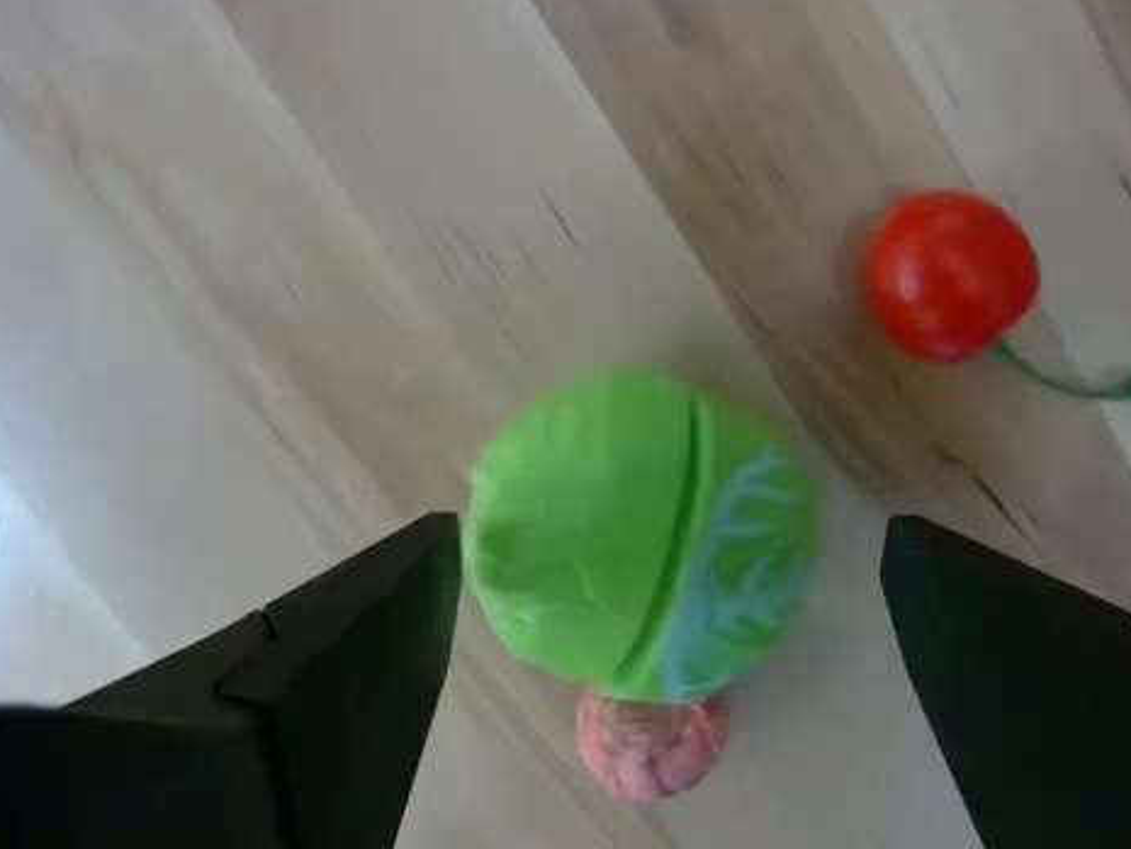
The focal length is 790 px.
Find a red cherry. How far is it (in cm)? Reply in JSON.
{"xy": [952, 276], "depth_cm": 11.0}
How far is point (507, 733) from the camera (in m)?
0.149
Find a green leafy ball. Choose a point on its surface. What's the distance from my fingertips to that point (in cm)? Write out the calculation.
Where the fingertips would meet: pixel (692, 556), depth ~ 11.0 cm
Green leafy ball: pixel (643, 541), depth ~ 10.1 cm
Ahead = object depth - fingertip depth = 10.1 - 11.0 = -0.9 cm
Right of the fingertips ~ -0.7 cm
Down from the fingertips ~ -0.3 cm
Straight-line distance = sqrt(ahead**2 + right**2 + down**2) = sqrt((-0.9)**2 + (-0.7)**2 + (-0.3)**2) = 1.2 cm
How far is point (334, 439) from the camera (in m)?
0.139
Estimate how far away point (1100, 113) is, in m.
0.119
